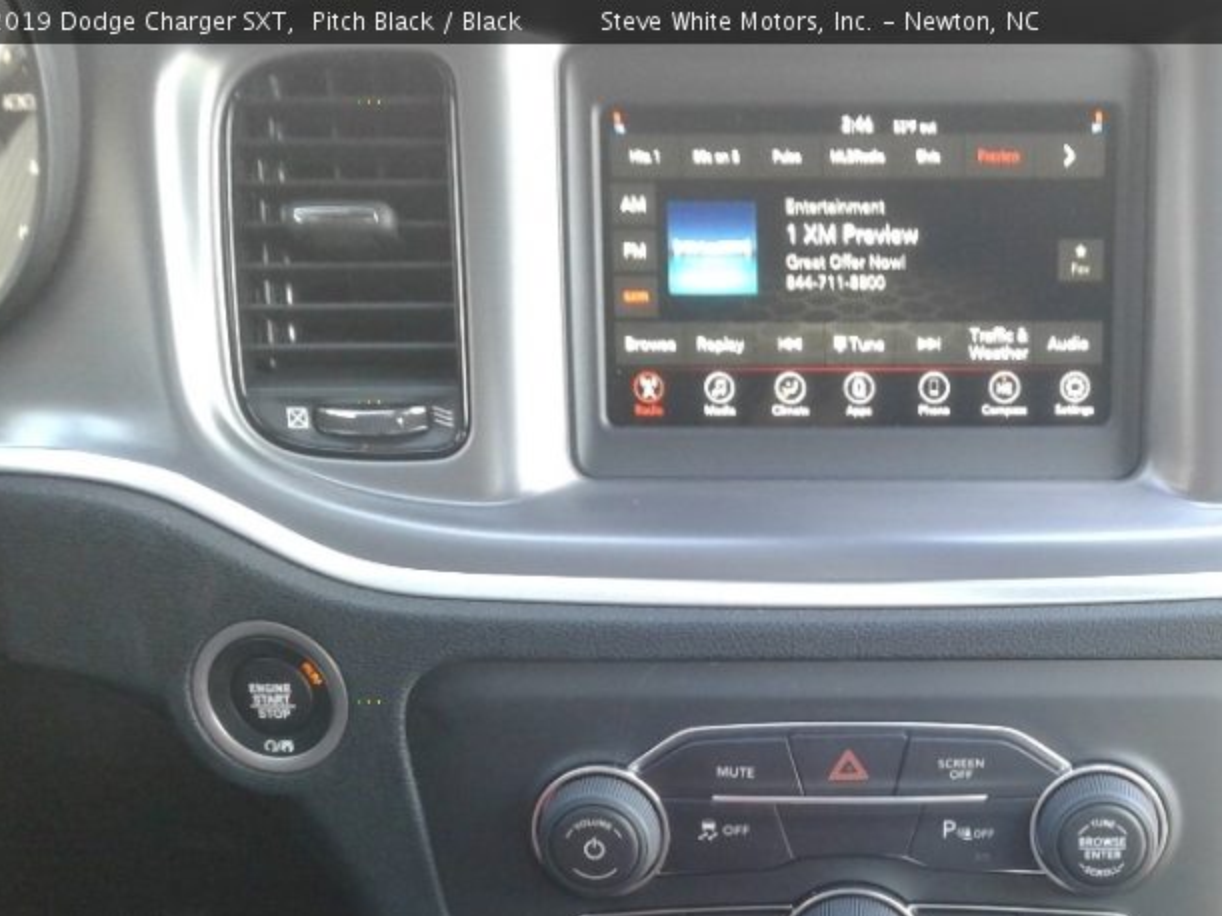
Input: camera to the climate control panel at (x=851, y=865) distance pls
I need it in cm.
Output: 82.3 centimetres
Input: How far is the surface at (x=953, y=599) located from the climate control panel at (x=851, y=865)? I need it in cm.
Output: 9.2 centimetres
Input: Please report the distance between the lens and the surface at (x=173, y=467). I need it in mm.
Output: 800 millimetres
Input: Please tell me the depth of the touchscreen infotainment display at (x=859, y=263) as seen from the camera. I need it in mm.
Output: 800 millimetres
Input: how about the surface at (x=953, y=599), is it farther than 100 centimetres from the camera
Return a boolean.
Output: False
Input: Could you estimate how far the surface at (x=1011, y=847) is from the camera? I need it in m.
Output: 0.821 metres
